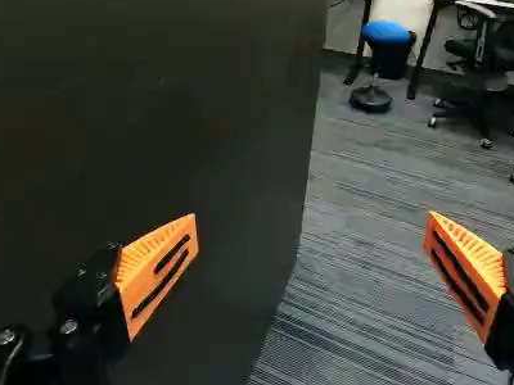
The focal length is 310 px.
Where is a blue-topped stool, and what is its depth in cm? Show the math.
Pixel: (389, 41)
Opposite edges: (364, 109), (392, 22)
Apparent size = sqrt((392 - 364)^2 + (109 - 22)^2) = 91 px
Real size ≈ 61.9 cm
Depth = focal length * real size / apparent size = 310 * 61.9 / 91 = 210.9 cm
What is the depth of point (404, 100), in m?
2.579
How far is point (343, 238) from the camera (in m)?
1.308
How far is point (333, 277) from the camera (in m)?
1.145
